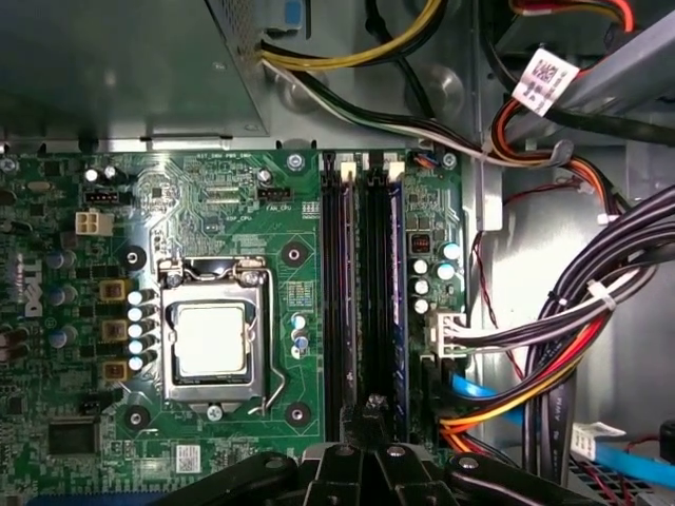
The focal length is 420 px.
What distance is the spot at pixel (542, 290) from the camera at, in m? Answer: I'd say 0.218 m.
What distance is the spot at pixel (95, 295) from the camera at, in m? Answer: I'd say 0.194 m.
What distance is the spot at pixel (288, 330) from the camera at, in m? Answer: I'd say 0.196 m.
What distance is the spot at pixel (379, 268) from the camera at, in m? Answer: I'd say 0.188 m.
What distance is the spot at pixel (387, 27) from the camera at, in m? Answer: I'd say 0.210 m.
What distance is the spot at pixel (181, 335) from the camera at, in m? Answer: I'd say 0.190 m.
